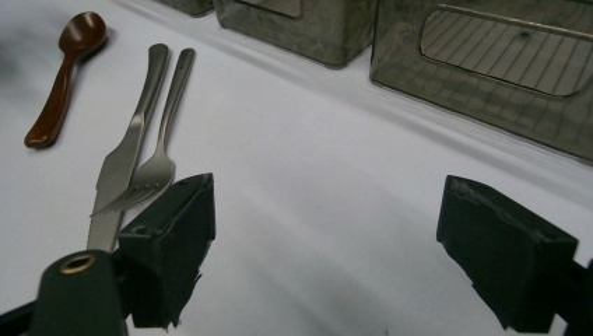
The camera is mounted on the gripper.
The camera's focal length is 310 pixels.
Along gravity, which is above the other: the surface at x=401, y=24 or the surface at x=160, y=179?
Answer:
the surface at x=401, y=24
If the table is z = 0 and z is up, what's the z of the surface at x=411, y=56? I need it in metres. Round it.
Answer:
~0.03 metres
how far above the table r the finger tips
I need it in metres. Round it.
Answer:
~0.04 metres
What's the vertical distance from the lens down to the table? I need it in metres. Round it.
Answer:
~0.13 metres
